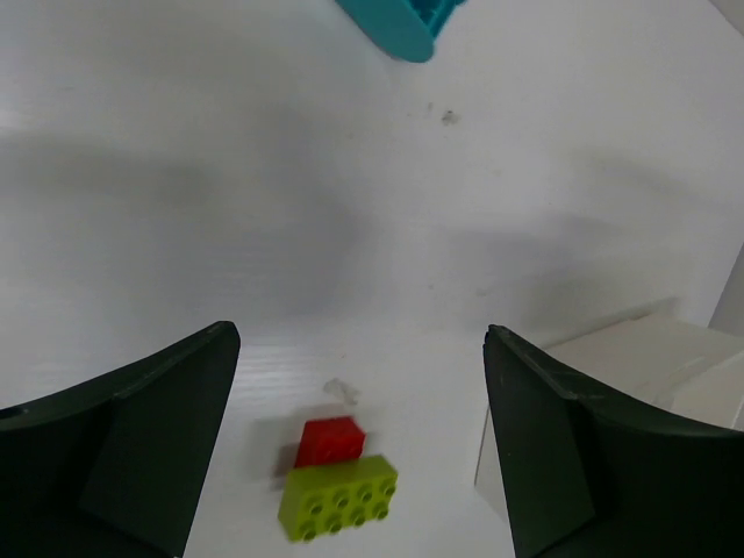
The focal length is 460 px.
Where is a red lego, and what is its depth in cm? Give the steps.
Position in the image: (331, 441)
Edges: (300, 444), (365, 436)
Size in pixels = √((365 − 300)² + (444 − 436)²) = 65 px
Actual size ≈ 3.8 cm
Distance = focal length × actual size / size in pixels = 460 × 3.8 / 65 = 26.9 cm
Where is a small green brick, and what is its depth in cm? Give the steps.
Position in the image: (329, 499)
Edges: (280, 508), (395, 489)
Size in pixels = √((395 − 280)² + (508 − 489)²) = 117 px
Actual size ≈ 6.6 cm
Distance = focal length × actual size / size in pixels = 460 × 6.6 / 117 = 25.9 cm
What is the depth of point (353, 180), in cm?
22.9
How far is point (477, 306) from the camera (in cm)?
31.3
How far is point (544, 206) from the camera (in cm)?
31.8
